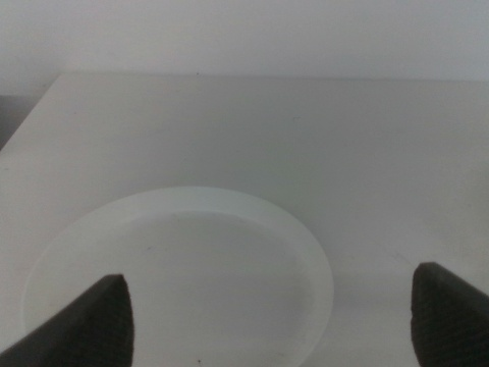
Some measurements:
Question: Does the white bowl near (x=179, y=270) appear on the left or right relative to the tool tip?
Answer: left

Question: What is the remaining forward travel for the fingers to reach the white bowl near (x=179, y=270)? I need it in centimeters. Just the number.
Answer: 18.6

